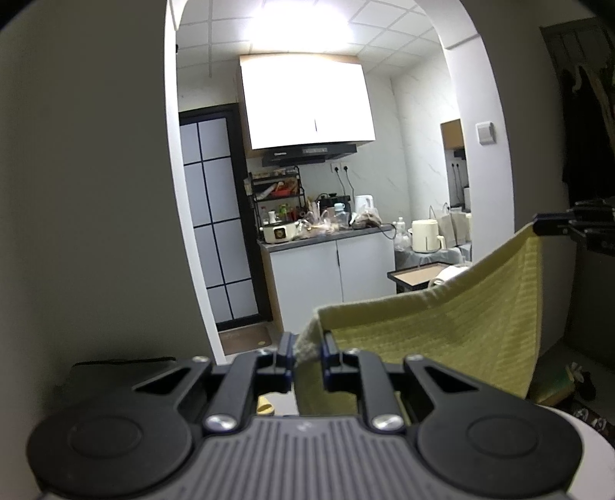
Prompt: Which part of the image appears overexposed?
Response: The ceiling light area

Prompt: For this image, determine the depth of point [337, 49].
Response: It's 66.9 inches away.

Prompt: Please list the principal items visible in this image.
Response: A cloth, black gripper parts, white cabinets, a dark-framed door, a kettle and a counter with assorted kitchen items are visible.

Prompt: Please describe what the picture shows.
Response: A yellow-green cloth is stretched between a black gripper in the foreground and another black device at the right, with a small kitchen visible through an archway behind.

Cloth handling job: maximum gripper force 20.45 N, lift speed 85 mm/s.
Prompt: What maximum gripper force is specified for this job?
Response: 20.45 N

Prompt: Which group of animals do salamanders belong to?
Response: Amphibians

